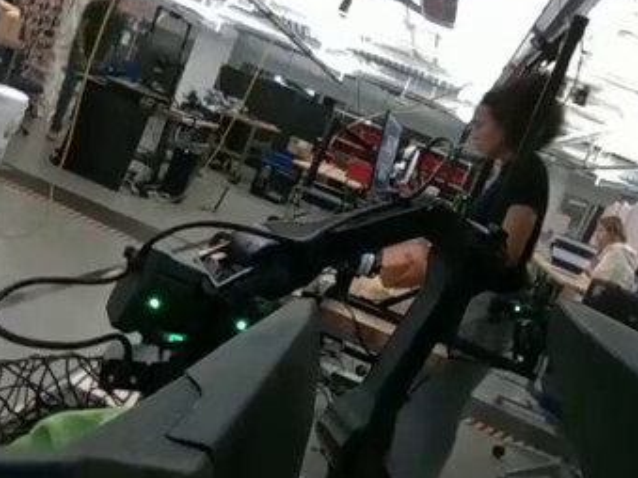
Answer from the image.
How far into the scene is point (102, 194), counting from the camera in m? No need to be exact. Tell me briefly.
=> Roughly 5.5 m.
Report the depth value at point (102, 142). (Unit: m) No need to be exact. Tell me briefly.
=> Roughly 5.8 m.
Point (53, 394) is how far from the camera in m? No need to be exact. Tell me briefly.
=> Somewhere near 0.7 m.
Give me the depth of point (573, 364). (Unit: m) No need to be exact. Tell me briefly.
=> About 0.1 m.
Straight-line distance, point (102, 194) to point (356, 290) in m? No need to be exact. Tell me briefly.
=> Estimated: 4.1 m.
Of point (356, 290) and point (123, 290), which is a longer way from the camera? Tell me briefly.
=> Point (356, 290), I'd say.
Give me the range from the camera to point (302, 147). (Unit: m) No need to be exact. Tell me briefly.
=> Its depth is about 6.0 m.
